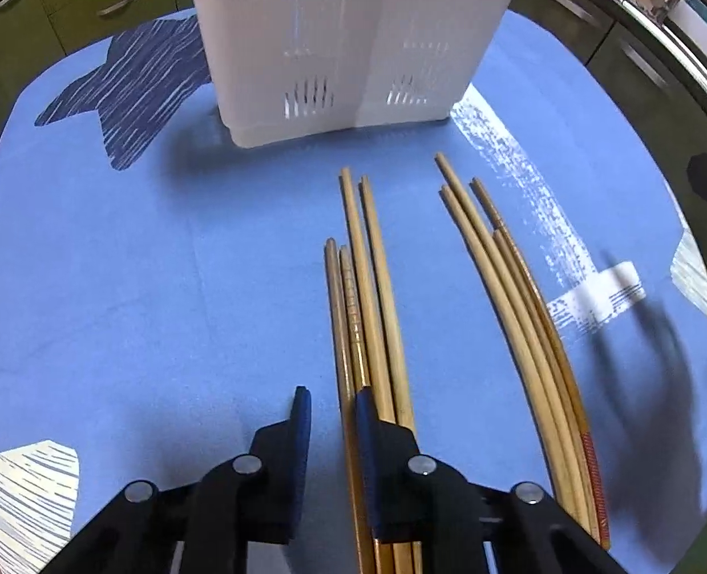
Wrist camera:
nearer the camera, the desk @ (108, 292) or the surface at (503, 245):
desk @ (108, 292)
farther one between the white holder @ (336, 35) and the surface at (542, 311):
surface at (542, 311)
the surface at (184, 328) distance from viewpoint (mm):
135
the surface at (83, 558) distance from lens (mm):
36
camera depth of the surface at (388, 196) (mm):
171
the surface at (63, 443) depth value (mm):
108
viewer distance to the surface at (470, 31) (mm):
128
